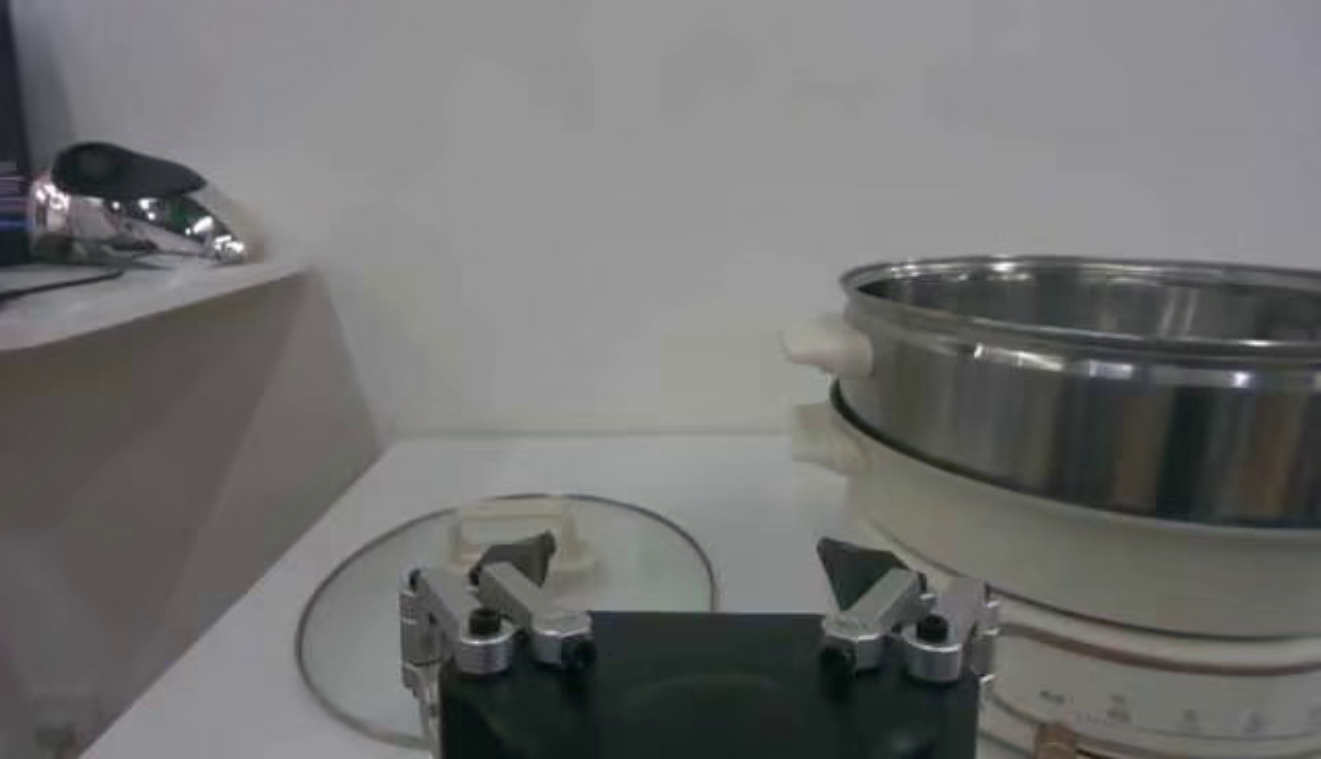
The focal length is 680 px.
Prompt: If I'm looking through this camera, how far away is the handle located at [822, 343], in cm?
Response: 36.2 cm

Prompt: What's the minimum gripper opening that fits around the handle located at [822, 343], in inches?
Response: 1.8 in

